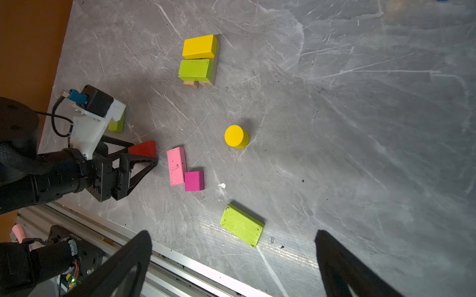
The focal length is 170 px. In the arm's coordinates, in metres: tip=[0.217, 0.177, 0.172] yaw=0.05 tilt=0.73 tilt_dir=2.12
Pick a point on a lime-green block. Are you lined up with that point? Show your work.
Lime-green block: at (237, 221)
Where the gripper would land if lowered straight down: (275, 198)
Gap right in the picture: about -0.053 m
Gap up in the picture: about -0.029 m
Picture right, in the arm's axes = (cos(yaw), sin(yaw)) = (cos(0.05), sin(0.05)) = (0.999, 0.050)
Picture up, in the arm's axes = (-sin(yaw), cos(yaw)) = (-0.050, 0.999)
Move = gap right * picture right + gap up * picture up = -0.053 * (0.999, 0.050) + (-0.029) * (-0.050, 0.999) = (-0.051, -0.032) m
Target = tip + move = (0.217, 0.177) + (-0.051, -0.032) = (0.166, 0.145) m
Length of the move = sqrt((-0.051)^2 + (-0.032)^2) = 0.060 m
Lined up (within 0.02 m)? 0.060 >= 0.02, so no
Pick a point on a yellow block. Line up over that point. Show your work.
Yellow block: at (199, 46)
Where the gripper would land if lowered straight down: (275, 198)
Gap right in the picture: about -0.113 m
Gap up in the picture: about 0.238 m
Picture right, in the arm's axes = (cos(yaw), sin(yaw)) = (cos(0.05), sin(0.05)) = (0.999, 0.050)
Picture up, in the arm's axes = (-sin(yaw), cos(yaw)) = (-0.050, 0.999)
Move = gap right * picture right + gap up * picture up = -0.113 * (0.999, 0.050) + 0.238 * (-0.050, 0.999) = (-0.125, 0.232) m
Target = tip + move = (0.217, 0.177) + (-0.125, 0.232) = (0.092, 0.409) m
Length of the move = sqrt((-0.125)^2 + 0.232^2) = 0.264 m
Lined up before moving (within 0.02 m)? 0.264 >= 0.02, so no
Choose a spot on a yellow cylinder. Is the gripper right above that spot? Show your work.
Yellow cylinder: at (237, 137)
Where the gripper would land if lowered straight down: (275, 198)
Gap right in the picture: about -0.045 m
Gap up in the picture: about 0.081 m
Picture right, in the arm's axes = (cos(yaw), sin(yaw)) = (cos(0.05), sin(0.05)) = (0.999, 0.050)
Picture up, in the arm's axes = (-sin(yaw), cos(yaw)) = (-0.050, 0.999)
Move = gap right * picture right + gap up * picture up = -0.045 * (0.999, 0.050) + 0.081 * (-0.050, 0.999) = (-0.049, 0.079) m
Target = tip + move = (0.217, 0.177) + (-0.049, 0.079) = (0.168, 0.256) m
Length of the move = sqrt((-0.049)^2 + 0.079^2) = 0.093 m
Lined up (within 0.02 m)? 0.093 >= 0.02, so no
